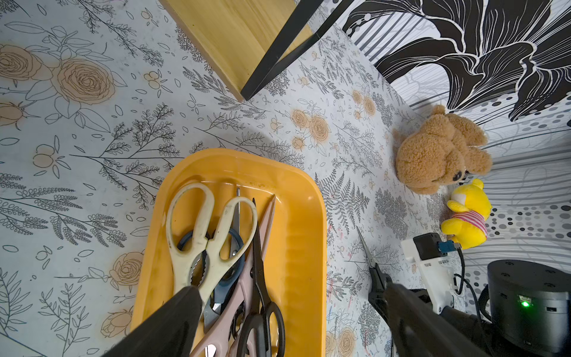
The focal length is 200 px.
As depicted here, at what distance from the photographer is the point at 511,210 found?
617mm

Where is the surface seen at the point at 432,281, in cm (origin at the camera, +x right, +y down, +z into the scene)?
(18.6, 12.3, 26.1)

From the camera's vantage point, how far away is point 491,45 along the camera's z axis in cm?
40.5

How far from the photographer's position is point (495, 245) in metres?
0.616

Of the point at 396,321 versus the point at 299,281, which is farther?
the point at 299,281

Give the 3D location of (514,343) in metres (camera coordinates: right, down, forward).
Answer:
(0.215, 0.145, 0.190)

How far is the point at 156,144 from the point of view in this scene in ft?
0.658

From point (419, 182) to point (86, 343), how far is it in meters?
0.513

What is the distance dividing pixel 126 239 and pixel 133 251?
1.2cm

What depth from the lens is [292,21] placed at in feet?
0.516

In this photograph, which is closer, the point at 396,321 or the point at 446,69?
the point at 396,321

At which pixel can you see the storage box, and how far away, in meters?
(305,235), 0.241 meters

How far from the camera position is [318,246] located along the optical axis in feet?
0.728

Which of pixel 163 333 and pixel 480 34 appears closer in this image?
pixel 163 333

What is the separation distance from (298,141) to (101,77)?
0.738ft

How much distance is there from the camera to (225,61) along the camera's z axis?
0.245m

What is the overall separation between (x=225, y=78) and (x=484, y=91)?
23.95 inches

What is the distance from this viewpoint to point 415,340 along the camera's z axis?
65 mm
